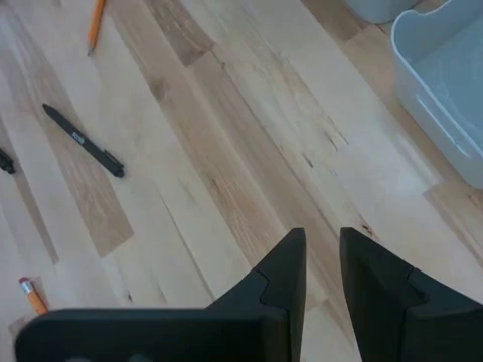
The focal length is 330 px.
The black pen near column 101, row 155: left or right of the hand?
left
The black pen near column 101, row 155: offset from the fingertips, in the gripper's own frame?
207 mm left; 36 mm down; 230 mm forward
